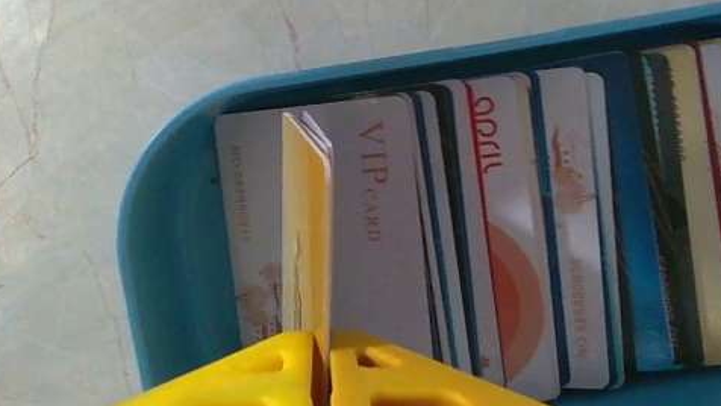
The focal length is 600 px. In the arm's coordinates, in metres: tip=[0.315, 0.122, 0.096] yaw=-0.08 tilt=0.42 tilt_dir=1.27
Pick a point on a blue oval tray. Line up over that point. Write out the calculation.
Blue oval tray: pixel (176, 279)
Going straight down, the gripper lands at: (296, 259)
Offset right in the picture ≈ -0.033 m
Offset up in the picture ≈ -0.005 m
Picture right, in the arm's axes = (cos(yaw), sin(yaw)) = (cos(-0.08), sin(-0.08)) = (0.997, -0.080)
Picture up, in the arm's axes = (-sin(yaw), cos(yaw)) = (0.080, 0.997)
Move = offset right × picture right + offset up × picture up = -0.033 × (0.997, -0.080) + (-0.005) × (0.080, 0.997) = (-0.033, -0.002) m
New position = tip + move = (0.315, 0.122) + (-0.033, -0.002) = (0.282, 0.120) m
Distance to move = √((-0.033)² + (-0.002)²) = 0.033 m
Lined up before moving (within 0.02 m)? 0.033 ≥ 0.02, so no
